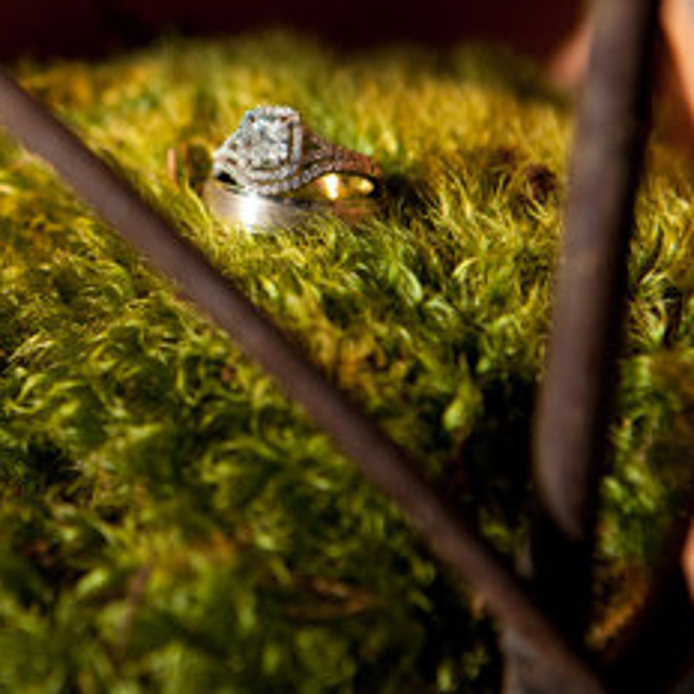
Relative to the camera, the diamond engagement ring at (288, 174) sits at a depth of 9.3 inches.
